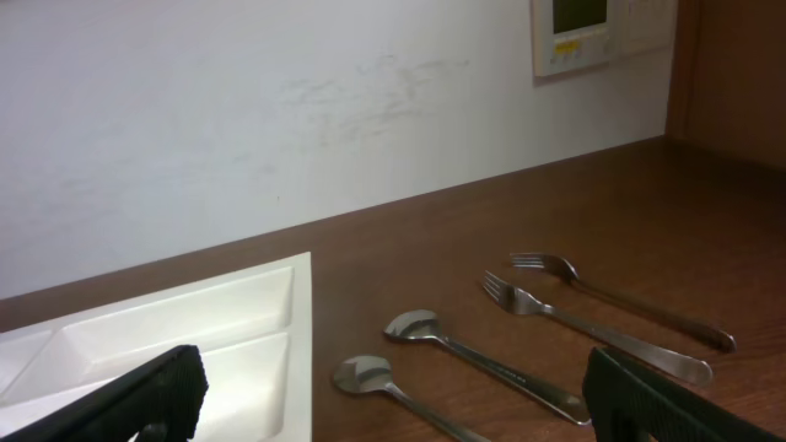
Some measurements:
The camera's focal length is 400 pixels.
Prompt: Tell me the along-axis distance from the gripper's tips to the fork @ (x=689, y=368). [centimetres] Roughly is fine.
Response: 14 centimetres

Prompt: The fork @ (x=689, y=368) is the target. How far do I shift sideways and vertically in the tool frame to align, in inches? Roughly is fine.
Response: 8 inches to the right; 5 inches down

